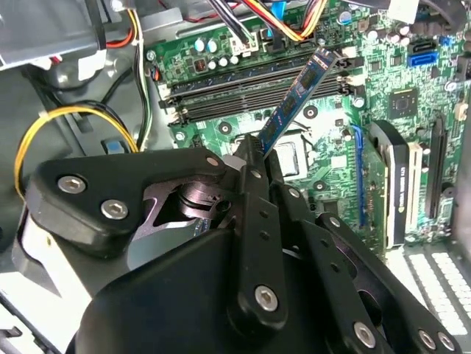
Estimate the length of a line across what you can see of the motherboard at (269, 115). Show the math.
True size ≈ 25.1 cm
Opposite edges: (163, 100), (462, 142)
Size in pixels = sqrt((462 - 163)^2 + (142 - 100)^2) = 302 px
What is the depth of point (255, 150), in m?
0.149
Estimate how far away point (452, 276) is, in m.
0.265
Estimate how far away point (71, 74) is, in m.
0.264
